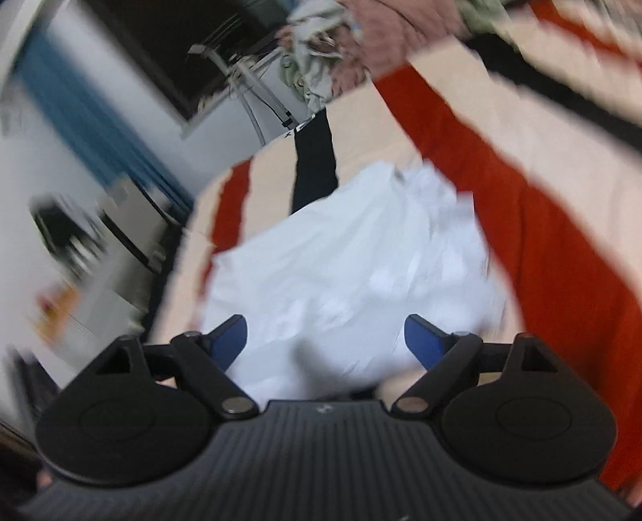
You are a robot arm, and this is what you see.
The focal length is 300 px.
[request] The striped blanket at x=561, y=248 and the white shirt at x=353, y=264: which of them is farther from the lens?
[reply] white shirt
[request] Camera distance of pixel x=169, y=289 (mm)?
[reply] 488
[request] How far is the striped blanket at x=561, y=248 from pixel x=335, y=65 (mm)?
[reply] 1147
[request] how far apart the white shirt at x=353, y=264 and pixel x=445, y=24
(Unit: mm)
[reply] 1101
